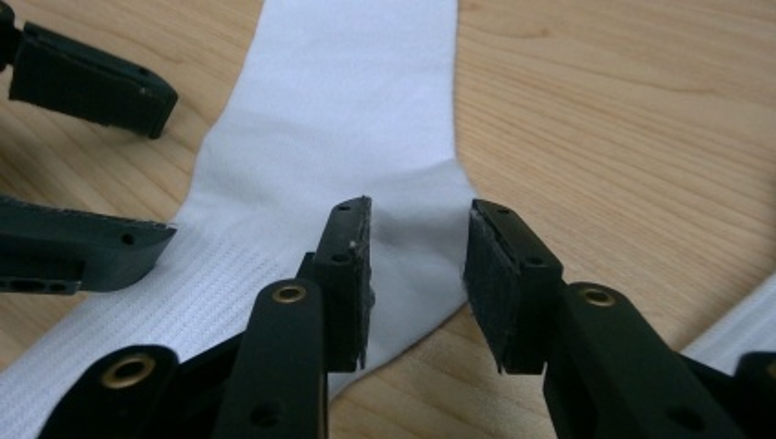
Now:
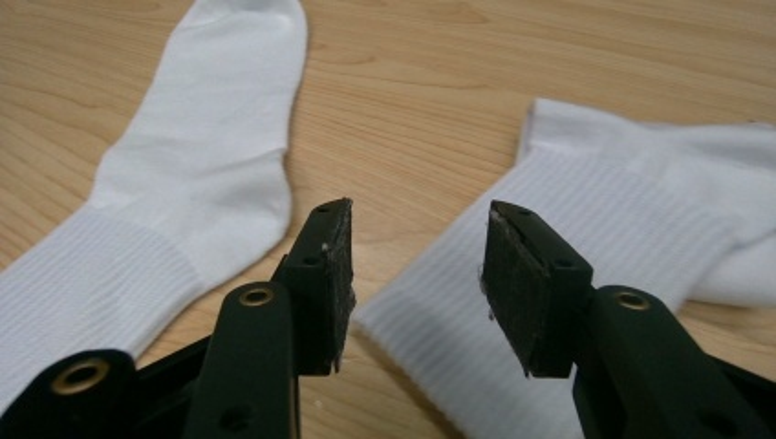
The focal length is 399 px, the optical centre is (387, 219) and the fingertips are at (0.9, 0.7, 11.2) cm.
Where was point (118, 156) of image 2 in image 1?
[221, 142]
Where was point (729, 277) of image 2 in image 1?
out of view
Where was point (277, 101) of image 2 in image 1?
[431, 84]
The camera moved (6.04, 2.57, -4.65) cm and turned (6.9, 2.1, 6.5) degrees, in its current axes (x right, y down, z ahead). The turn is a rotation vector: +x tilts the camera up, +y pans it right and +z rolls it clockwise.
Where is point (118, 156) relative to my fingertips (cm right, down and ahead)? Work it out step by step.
In image 1: (221, 142)
Lens distortion: small
With the camera's turn undone = (221, 142) rotated by (-6.9, -2.1, -6.5) degrees = (201, 210)
Disparity in x = 201 - 118 = 83 px
Pixels from centre = 201 - 387 = -186 px
Depth = (focal length × move right - pixels from centre × move ahead) / disparity = (399 × 6.04 - (-186) × (-4.65)) / 83 = (2409.96 - 864.9) / 83 = 1545.06 / 83 = 18.6 cm
Right of the camera ≈ -12.7 cm
Down from the camera ≈ -3.0 cm
From the fingertips = (right, down, depth) - fingertips = (-12.7, -3.0, 18.6) - (0.9, 0.7, 11.2) = (-13.6, -3.7, 7.4) cm
Would closing now pinch that exact spot? no
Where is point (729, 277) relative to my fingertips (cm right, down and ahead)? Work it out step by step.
In image 1: out of view, so can't triangulate
Depth by eye ≈ 11.8 cm
Right of the camera = (x - centre x) × depth / focal length = (729 - 387) × 11.8 / 399 = 10.1 cm
Down from the camera = (y - centre y) × depth / focal length = (277 - 219) × 11.8 / 399 = 1.7 cm
From the fingertips = (right, down, depth) - fingertips = (10.1, 1.7, 11.8) - (0.9, 0.7, 11.2) = (9.2, 1.0, 0.6) cm
Would closing now pinch that exact spot? no
